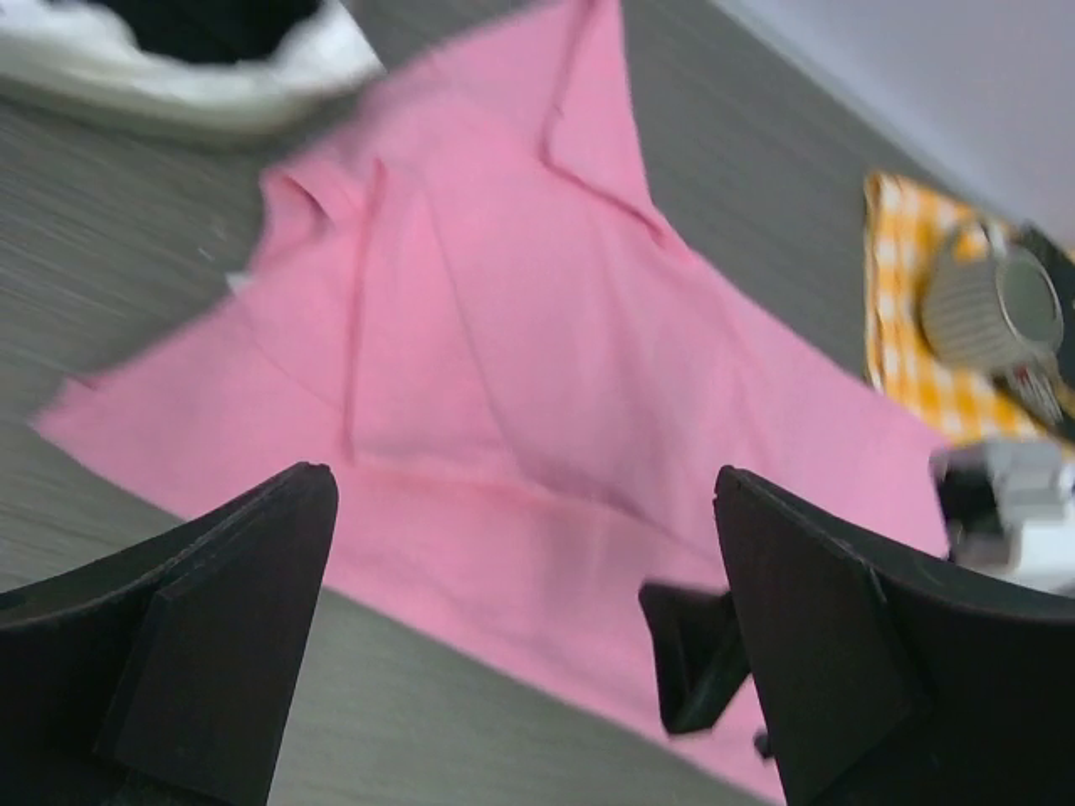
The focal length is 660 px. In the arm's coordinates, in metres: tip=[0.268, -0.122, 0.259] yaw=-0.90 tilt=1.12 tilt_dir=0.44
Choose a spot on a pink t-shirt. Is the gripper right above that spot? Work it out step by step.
Pink t-shirt: pixel (476, 326)
Going straight down, the gripper lands at: (339, 515)
Error right in the picture ≈ 0.075 m
Error up in the picture ≈ 0.117 m
Picture right, in the arm's axes = (cos(yaw), sin(yaw)) = (cos(-0.90), sin(-0.90)) = (0.622, -0.783)
Picture up, in the arm's axes = (-sin(yaw), cos(yaw)) = (0.783, 0.622)
Move = error right × picture right + error up × picture up = 0.075 × (0.622, -0.783) + 0.117 × (0.783, 0.622) = (0.138, 0.014) m
Goal = tip + move = (0.268, -0.122) + (0.138, 0.014) = (0.406, -0.108) m
Distance to move = √(0.138² + 0.014²) = 0.139 m
Lined up (within 0.02 m)? 0.139 ≥ 0.02, so no
